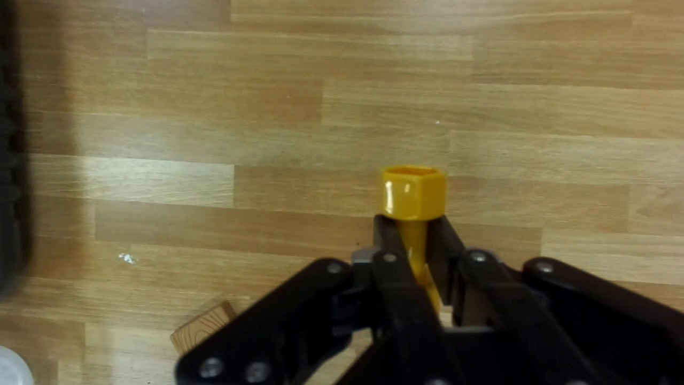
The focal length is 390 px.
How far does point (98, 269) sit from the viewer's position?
261 mm

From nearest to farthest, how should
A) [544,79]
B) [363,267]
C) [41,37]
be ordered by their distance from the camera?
[363,267]
[544,79]
[41,37]

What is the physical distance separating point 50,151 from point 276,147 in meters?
0.152

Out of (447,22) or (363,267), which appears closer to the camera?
(363,267)

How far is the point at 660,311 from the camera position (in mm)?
100

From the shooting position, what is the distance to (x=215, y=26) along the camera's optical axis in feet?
0.806

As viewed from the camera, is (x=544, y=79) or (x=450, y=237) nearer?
(x=450, y=237)

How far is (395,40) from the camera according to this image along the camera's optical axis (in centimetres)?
23.6

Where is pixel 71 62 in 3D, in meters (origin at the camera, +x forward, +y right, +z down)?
(0.255, -0.176, -0.086)

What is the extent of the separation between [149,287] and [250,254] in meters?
0.072

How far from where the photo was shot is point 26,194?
0.262 m

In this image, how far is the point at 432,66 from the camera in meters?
0.235

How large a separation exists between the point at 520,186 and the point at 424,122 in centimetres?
6.9

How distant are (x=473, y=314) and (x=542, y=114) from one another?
16.0cm

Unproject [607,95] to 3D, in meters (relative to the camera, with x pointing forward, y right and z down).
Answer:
(0.228, 0.154, -0.058)

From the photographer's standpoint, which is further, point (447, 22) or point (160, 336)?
point (160, 336)

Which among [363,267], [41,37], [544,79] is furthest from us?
[41,37]

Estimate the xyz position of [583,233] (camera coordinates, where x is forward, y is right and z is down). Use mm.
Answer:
(234, 144, 23)

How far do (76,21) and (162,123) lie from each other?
0.087 meters

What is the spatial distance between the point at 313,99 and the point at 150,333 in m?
0.188

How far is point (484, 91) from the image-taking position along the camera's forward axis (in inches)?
9.20

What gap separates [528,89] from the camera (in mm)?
231

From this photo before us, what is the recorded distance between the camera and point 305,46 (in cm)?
24.2
